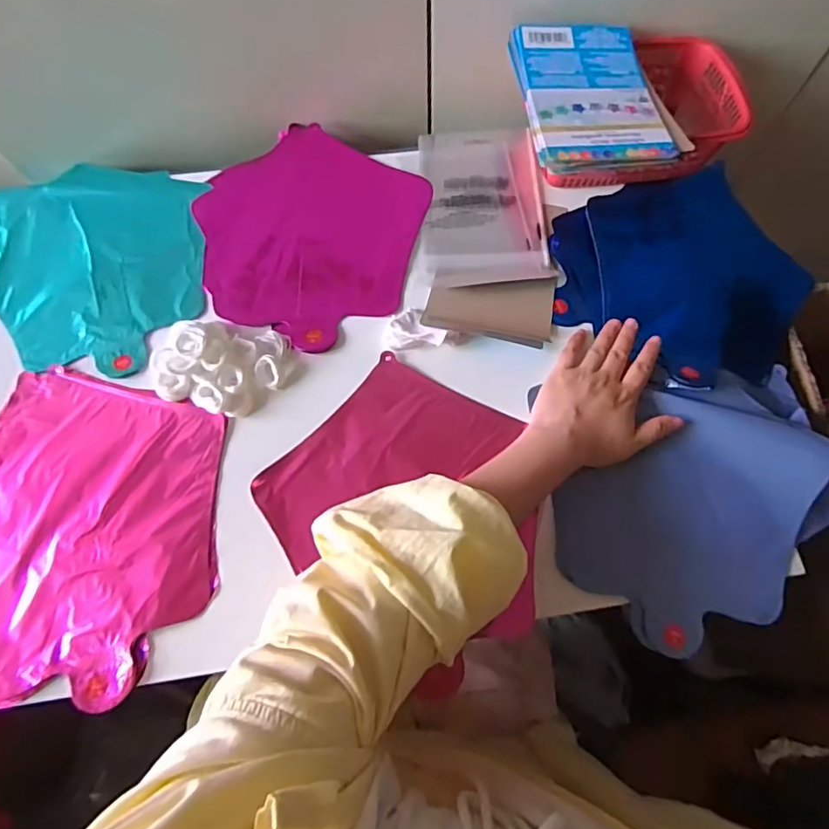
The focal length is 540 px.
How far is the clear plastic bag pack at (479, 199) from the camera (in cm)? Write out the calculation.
Opposite edges: (489, 130), (489, 284)
Physical size ≈ 16.0 cm
Size in the image = 284 - 130 = 154 px
Distance = focal length * physical size / size in the image = 540 * 16.0 / 154 = 56.1 cm
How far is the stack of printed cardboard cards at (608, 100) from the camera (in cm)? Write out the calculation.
Opposite edges: (532, 138), (687, 138)
Physical size ≈ 14.3 cm
Size in the image = 687 - 532 = 155 px
Distance = focal length * physical size / size in the image = 540 * 14.3 / 155 = 49.8 cm
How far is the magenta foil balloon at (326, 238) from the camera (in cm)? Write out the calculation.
Opposite edges: (191, 208), (428, 208)
Physical size ≈ 23.7 cm
Size in the image = 428 - 191 = 237 px
Distance = focal length * physical size / size in the image = 540 * 23.7 / 237 = 54.0 cm
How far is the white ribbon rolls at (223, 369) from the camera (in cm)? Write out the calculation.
Opposite edges: (151, 355), (295, 377)
Physical size ≈ 12.6 cm
Size in the image = sqrt((295 - 151)^2 + (377 - 355)^2) = 146 px
Distance = focal length * physical size / size in the image = 540 * 12.6 / 146 = 46.6 cm
